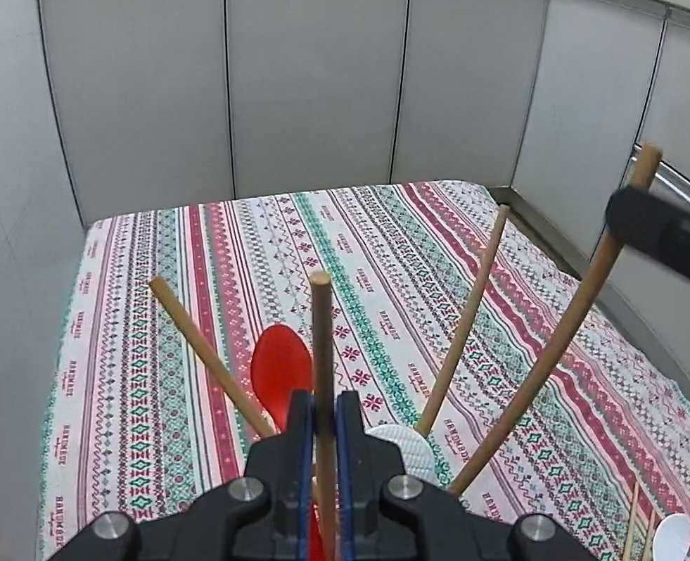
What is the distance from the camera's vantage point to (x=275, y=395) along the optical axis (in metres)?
0.173

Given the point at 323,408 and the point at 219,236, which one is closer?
the point at 323,408

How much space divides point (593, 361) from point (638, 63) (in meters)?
0.766

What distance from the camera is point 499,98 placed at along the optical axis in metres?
1.076

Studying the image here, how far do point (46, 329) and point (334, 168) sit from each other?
0.753 m

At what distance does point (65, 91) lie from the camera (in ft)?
2.298

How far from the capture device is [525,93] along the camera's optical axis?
1089 mm

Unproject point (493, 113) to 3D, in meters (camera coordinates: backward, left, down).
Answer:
(-1.102, -0.419, -0.469)

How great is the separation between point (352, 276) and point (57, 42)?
0.770 meters

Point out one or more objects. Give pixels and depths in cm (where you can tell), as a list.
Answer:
- white spoon (668, 552)
- white rice paddle (410, 450)
- red spoon (281, 373): 17.2 cm
- striped tablecloth (216, 287): 44.2 cm

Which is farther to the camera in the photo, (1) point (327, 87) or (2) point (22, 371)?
(1) point (327, 87)

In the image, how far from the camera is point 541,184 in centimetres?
115.2

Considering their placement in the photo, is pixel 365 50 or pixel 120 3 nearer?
pixel 120 3

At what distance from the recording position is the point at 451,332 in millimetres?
421

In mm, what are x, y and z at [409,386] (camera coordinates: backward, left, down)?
(-365, -57, 91)

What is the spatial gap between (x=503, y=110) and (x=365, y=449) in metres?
1.224

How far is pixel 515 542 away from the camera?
60 millimetres

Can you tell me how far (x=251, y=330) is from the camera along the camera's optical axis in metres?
0.399
